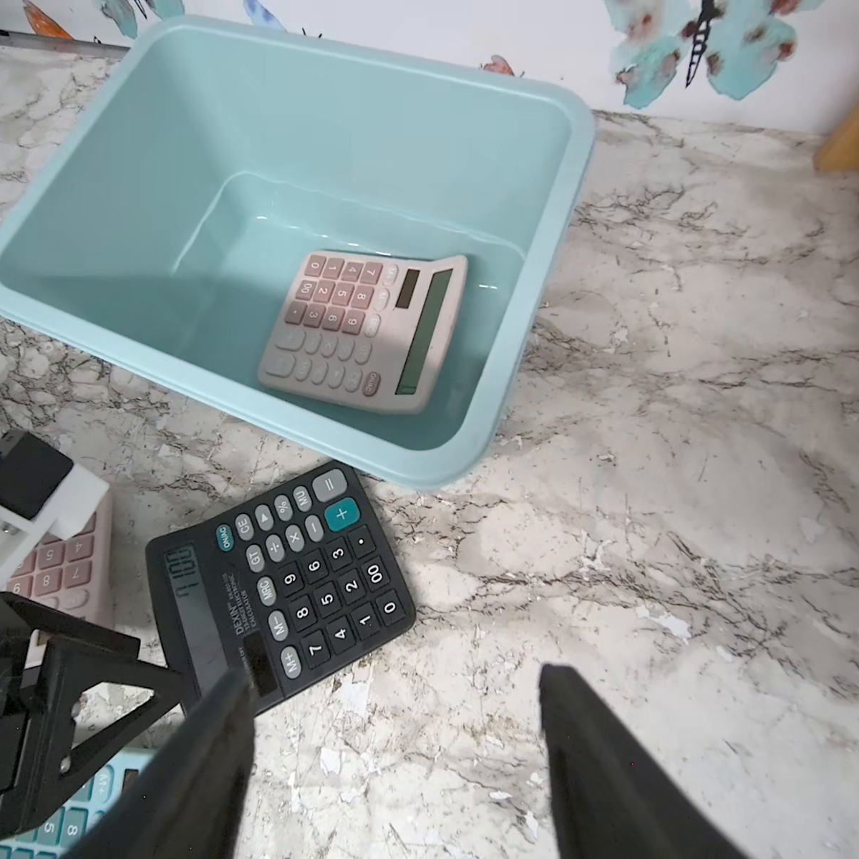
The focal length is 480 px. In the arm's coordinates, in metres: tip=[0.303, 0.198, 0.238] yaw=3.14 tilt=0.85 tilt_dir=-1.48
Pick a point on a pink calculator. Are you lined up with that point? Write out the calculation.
Pink calculator: at (364, 327)
Where the gripper would land if lowered vertically: (422, 656)
Offset right in the picture: about -0.037 m
Offset up in the picture: about 0.208 m
Picture right, in the arm's axes = (cos(yaw), sin(yaw)) = (cos(3.14), sin(3.14)) = (-1.000, 0.002)
Picture up, in the arm's axes = (-sin(yaw), cos(yaw)) = (-0.002, -1.000)
Move = offset right * picture right + offset up * picture up = -0.037 * (-1.000, 0.002) + 0.208 * (-0.002, -1.000) = (0.037, -0.208) m
New position = tip + move = (0.303, 0.198) + (0.037, -0.208) = (0.340, -0.010) m
Distance to move = sqrt(0.037^2 + (-0.208)^2) = 0.211 m
Lined up (within 0.02 m)? 0.211 >= 0.02, so no
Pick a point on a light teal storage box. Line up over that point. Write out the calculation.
Light teal storage box: at (141, 186)
Where the gripper would land if lowered vertically: (422, 656)
Offset right in the picture: about -0.181 m
Offset up in the picture: about 0.273 m
Picture right, in the arm's axes = (cos(yaw), sin(yaw)) = (cos(3.14), sin(3.14)) = (-1.000, 0.002)
Picture up, in the arm's axes = (-sin(yaw), cos(yaw)) = (-0.002, -1.000)
Move = offset right * picture right + offset up * picture up = -0.181 * (-1.000, 0.002) + 0.273 * (-0.002, -1.000) = (0.180, -0.273) m
New position = tip + move = (0.303, 0.198) + (0.180, -0.273) = (0.483, -0.075) m
Distance to move = sqrt(0.180^2 + (-0.273)^2) = 0.327 m
Already lined up (within 0.02 m)? 0.327 >= 0.02, so no
